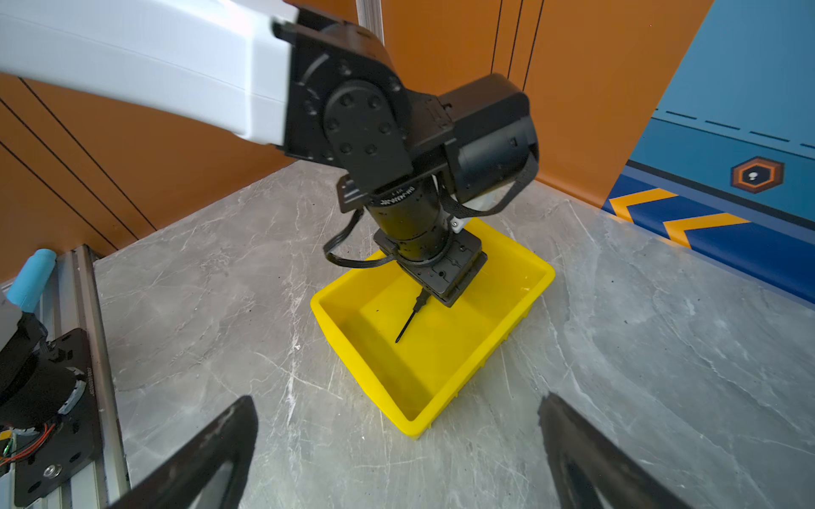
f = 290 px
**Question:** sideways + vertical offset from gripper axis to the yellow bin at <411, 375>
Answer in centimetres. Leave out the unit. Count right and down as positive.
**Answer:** 1.8, 19.6

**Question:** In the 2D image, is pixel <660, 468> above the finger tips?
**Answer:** No.

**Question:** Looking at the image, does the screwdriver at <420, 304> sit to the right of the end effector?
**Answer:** Yes.

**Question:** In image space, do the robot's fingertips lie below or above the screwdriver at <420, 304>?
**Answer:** Below.

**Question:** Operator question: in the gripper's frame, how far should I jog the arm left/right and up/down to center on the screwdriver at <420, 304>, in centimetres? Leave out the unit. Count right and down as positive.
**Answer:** 3.3, 15.7

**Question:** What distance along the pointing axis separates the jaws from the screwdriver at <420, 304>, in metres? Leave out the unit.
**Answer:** 0.256

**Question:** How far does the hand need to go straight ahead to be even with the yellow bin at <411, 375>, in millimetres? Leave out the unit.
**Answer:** 179

